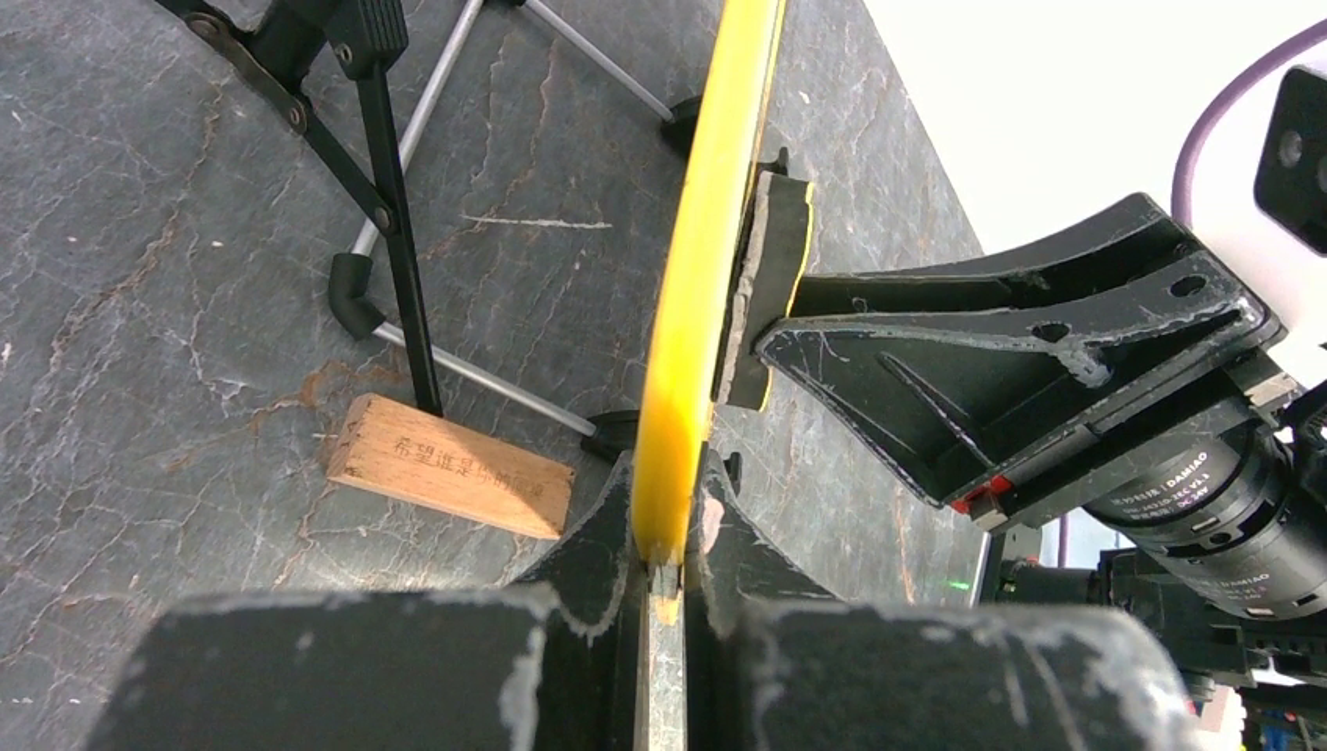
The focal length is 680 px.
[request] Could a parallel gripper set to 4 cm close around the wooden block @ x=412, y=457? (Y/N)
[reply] Y
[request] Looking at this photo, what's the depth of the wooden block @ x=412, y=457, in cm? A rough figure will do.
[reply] 20 cm
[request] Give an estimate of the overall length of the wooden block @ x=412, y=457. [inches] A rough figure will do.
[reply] 3 in
